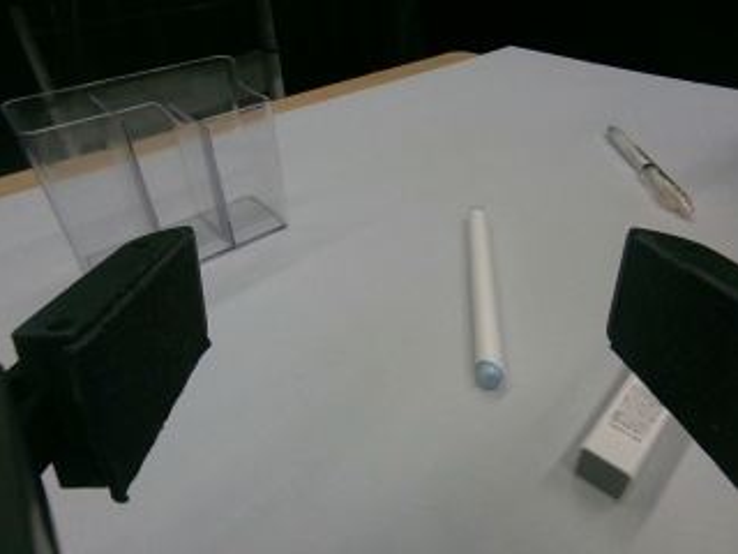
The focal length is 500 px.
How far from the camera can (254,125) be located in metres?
0.291

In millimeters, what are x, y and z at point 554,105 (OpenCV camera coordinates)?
(192, -177, 513)

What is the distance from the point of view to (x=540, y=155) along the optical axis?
0.419 meters

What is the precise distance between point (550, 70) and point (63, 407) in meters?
0.665

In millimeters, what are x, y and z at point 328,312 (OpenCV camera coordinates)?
(-22, 19, 271)

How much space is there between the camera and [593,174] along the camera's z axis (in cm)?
38.6

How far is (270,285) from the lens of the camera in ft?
0.965

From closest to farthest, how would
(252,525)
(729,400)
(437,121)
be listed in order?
(729,400) < (252,525) < (437,121)

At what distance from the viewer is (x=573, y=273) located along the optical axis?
0.950 ft

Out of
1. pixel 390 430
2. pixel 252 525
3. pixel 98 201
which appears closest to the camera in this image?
pixel 252 525

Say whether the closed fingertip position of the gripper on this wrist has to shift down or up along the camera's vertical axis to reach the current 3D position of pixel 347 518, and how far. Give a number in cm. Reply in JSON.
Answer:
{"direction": "down", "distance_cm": 9.2}

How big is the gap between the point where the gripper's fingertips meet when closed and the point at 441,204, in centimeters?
26.2

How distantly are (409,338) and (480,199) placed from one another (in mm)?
154

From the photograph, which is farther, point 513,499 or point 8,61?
point 8,61

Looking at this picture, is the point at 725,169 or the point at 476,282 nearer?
the point at 476,282

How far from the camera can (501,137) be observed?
1.487ft

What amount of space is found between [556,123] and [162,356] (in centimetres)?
47.1

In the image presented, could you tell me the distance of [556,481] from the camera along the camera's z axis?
188 mm

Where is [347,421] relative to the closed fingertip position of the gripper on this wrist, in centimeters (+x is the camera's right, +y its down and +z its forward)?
(-1.5, 6.6, 10.7)

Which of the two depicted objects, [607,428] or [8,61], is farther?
[8,61]

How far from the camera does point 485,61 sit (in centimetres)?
66.2

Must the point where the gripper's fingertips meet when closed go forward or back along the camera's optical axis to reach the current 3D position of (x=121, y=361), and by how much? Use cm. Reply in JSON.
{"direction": "back", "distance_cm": 3.6}

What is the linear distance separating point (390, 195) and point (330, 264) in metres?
0.095

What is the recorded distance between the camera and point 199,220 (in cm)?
30.0

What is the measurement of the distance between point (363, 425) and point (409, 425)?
0.77 inches

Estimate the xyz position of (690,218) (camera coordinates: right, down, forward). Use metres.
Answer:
(0.215, -0.039, 0.330)

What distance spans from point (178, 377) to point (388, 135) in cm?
41.4
